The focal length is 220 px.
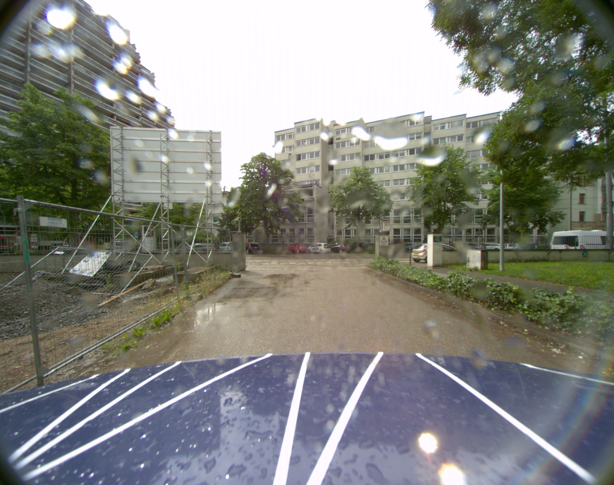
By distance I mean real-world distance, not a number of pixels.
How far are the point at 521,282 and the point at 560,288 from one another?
988mm

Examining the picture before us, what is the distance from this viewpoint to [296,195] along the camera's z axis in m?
30.0

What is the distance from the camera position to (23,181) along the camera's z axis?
1217 centimetres

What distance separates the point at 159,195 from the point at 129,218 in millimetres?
58108

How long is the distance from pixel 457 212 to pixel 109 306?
131 ft

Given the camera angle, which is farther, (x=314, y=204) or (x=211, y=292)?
(x=314, y=204)

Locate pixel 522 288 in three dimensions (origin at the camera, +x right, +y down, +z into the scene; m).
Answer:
(6.43, 1.29, 6.47)

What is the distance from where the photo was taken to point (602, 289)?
5.75 metres

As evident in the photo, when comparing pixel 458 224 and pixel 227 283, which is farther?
pixel 458 224

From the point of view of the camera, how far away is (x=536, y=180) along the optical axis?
5.94 m

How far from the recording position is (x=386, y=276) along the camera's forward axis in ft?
27.9

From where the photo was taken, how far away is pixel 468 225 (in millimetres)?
41943

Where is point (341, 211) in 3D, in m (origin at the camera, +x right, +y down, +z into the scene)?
(5.50, -5.55, 35.43)

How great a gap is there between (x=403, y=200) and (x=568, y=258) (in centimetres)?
3045

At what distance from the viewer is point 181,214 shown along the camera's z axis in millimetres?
29122

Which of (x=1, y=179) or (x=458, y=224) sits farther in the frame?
(x=458, y=224)

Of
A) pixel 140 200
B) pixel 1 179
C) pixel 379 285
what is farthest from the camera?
pixel 1 179

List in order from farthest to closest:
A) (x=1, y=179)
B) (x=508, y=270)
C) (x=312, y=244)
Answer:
1. (x=312, y=244)
2. (x=1, y=179)
3. (x=508, y=270)

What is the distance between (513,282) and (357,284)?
5.36 meters

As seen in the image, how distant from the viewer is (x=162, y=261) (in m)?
9.93

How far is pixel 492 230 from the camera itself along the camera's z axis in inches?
1674

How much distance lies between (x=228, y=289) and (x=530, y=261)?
52.3 feet

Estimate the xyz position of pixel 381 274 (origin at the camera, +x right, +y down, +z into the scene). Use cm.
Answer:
(307, 124, 909)
